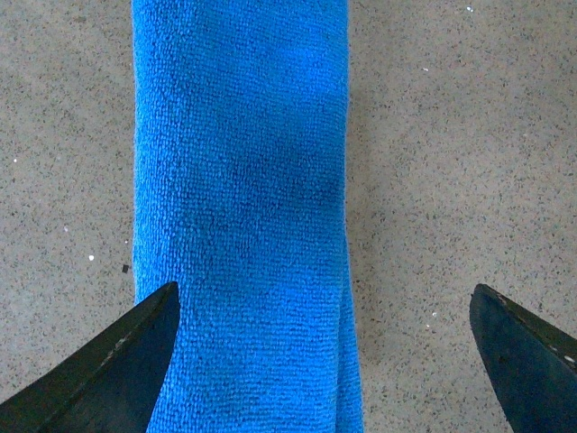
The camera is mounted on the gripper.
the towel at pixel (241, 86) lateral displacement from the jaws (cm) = 3.0 to the left
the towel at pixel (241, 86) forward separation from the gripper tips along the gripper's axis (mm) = 93
